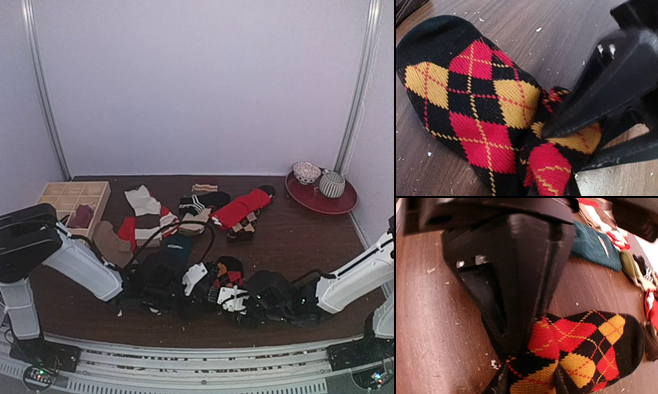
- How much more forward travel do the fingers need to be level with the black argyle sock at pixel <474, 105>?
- 0.9 inches
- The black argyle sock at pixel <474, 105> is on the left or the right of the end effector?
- left
